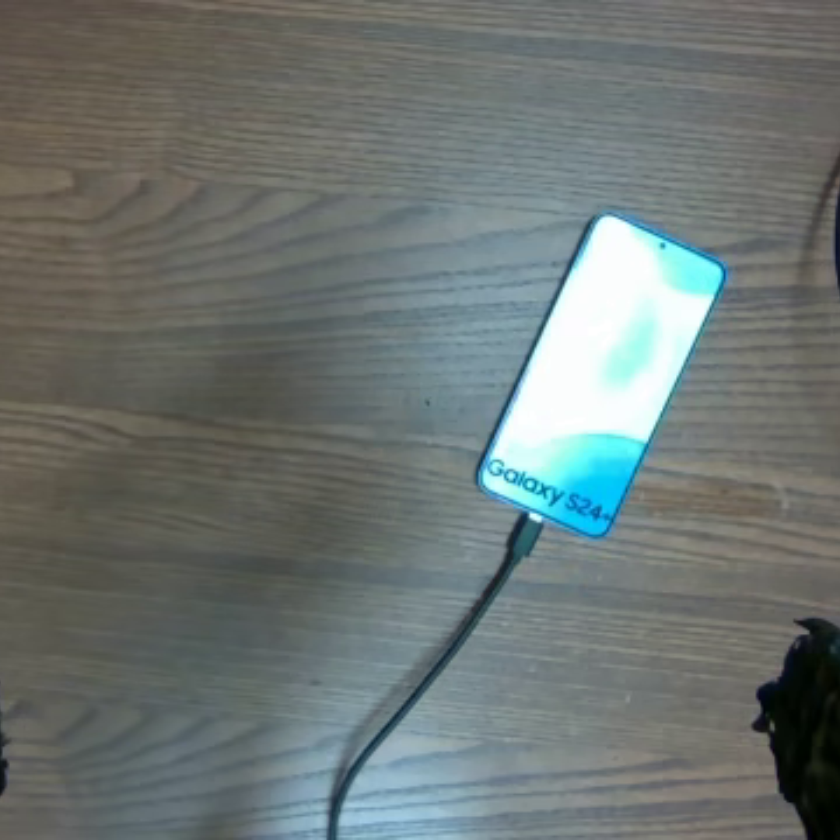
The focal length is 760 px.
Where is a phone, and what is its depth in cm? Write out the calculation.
Pixel: (626, 323)
Opposite edges: (538, 514), (664, 236)
Size in the image = √((664 − 538)² + (514 − 236)²) = 305 px
Real size ≈ 15.7 cm
Distance from the camera = focal length × real size ÷ size in the image = 760 × 15.7 ÷ 305 = 39.1 cm
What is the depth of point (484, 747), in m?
0.41
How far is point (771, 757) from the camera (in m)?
0.41
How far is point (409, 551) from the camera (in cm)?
40.5
